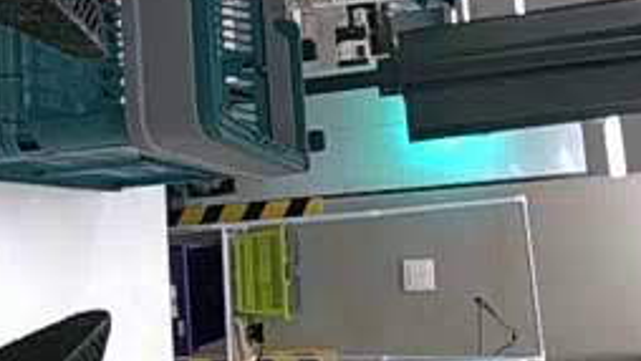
est. length of the crate @ (263, 276) ... 0.32 m
estimated width of the crate @ (263, 276) ... 0.22 m
